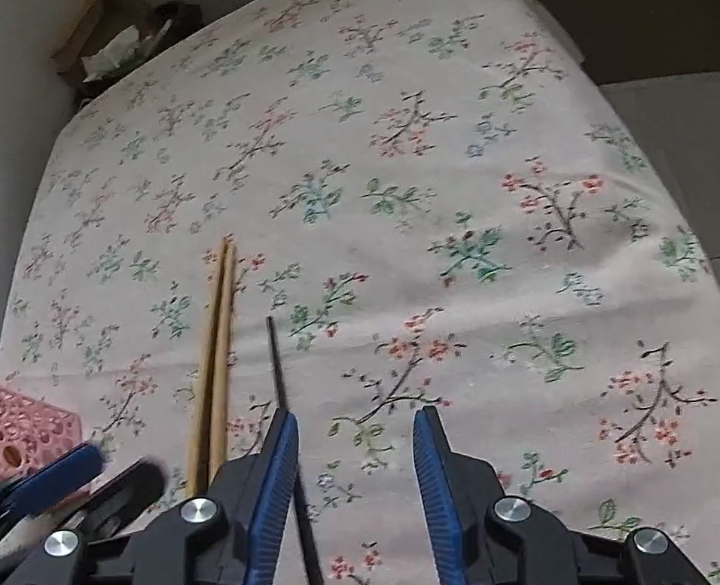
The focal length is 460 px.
**Is the point at <117, 556> nearer the camera than the point at <683, 27>, or is it the reverse?**
The point at <117, 556>

**what depth is the point at <709, 297> at
(in centimetres)**
17.1 cm

**So how far away from us is the point at <667, 345> in this picture, in centimetres?**
17.1 cm

**What distance separates the point at <592, 174> from the camera, in centimetres?**
21.6 cm

**What is the depth value of the point at <696, 512>, in centimetres?**
13.7 cm

**What's the distance from my viewpoint to the point at <529, 574>, in centimetres?**
6.0 cm

**How far do you reckon the point at <709, 297> is from the point at <529, 574>, in centimetres?**
18.0 cm

**Could you work out the distance between the point at <667, 345> and the point at <592, 174>, in centimetres?**
9.7 cm

